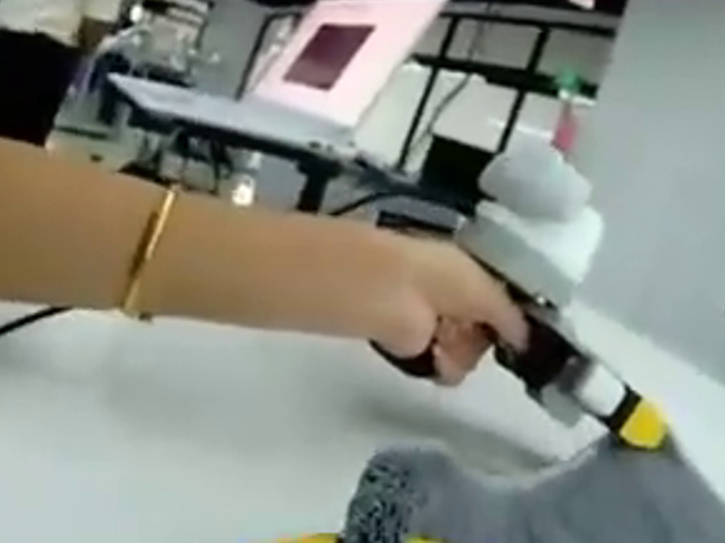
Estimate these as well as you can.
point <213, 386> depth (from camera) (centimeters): 26.7
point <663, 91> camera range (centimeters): 260.2
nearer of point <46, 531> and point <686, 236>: point <46, 531>
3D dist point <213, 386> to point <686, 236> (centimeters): 285.9
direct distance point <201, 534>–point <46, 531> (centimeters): 5.6
